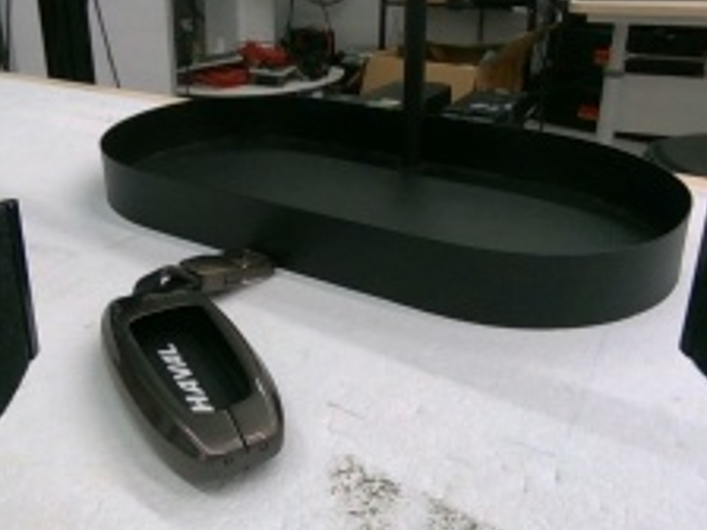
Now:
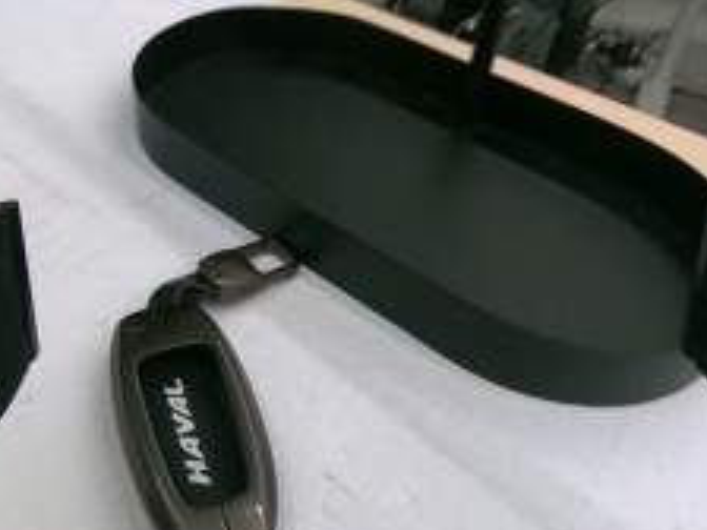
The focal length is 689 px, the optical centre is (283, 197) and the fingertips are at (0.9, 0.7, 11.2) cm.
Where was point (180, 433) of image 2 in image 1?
[178, 378]
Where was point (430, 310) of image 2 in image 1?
[405, 266]
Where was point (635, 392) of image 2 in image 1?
[612, 312]
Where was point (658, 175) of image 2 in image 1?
[600, 167]
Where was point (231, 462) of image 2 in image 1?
[232, 380]
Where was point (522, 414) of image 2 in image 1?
[508, 341]
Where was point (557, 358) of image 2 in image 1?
[536, 282]
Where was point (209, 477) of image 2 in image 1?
[211, 405]
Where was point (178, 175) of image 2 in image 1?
[151, 221]
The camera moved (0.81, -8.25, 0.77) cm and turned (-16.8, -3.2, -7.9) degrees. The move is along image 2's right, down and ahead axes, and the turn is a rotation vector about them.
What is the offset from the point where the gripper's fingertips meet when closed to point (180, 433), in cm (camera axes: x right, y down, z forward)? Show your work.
In image 1: (178, 378)
Lens distortion: small
Without the rotation = (178, 378) rotated by (16.8, 3.2, 7.9) degrees = (210, 159)
Shift in y = 159 − 433 = -274 px
Pixels from centre = 159 − 197 = -38 px
Depth = (focal length × move down − pixels from centre × move ahead) / shift = (689 × (-8.25) − (-38) × 0.77) / (-274) = (-5684.25 − (-29.26)) / (-274) = -5654.99 / (-274) = 20.6 cm
Right of the camera = (x − centre x) × depth / focal length = (180 − 283) × 20.6 / 689 = -3.1 cm
Down from the camera = (y − centre y) × depth / focal length = (433 − 197) × 20.6 / 689 = 7.1 cm
Offset = (right, down, depth) − fingertips = (-3.1, 7.1, 20.6) − (0.9, 0.7, 11.2) = (-4.0, 6.4, 9.4) cm
Is that point where the fingertips would close? no
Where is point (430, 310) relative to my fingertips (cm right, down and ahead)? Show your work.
In image 1: (405, 266)
Lens distortion: small
Without the rotation = (405, 266) rotated by (16.8, 3.2, 7.9) degrees = (450, 82)
Shift in y = 82 − 310 = -228 px
Pixels from centre = 82 − 197 = -115 px
Depth = (focal length × move down − pixels from centre × move ahead) / shift = (689 × (-8.25) − (-115) × 0.77) / (-228) = (-5684.25 − (-88.55)) / (-228) = -5595.7 / (-228) = 24.5 cm
Right of the camera = (x − centre x) × depth / focal length = (430 − 283) × 24.5 / 689 = 5.2 cm
Down from the camera = (y − centre y) × depth / focal length = (310 − 197) × 24.5 / 689 = 4.0 cm
Offset = (right, down, depth) − fingertips = (5.2, 4.0, 24.5) − (0.9, 0.7, 11.2) = (4.3, 3.3, 13.3) cm
Is that point where the fingertips would close? no
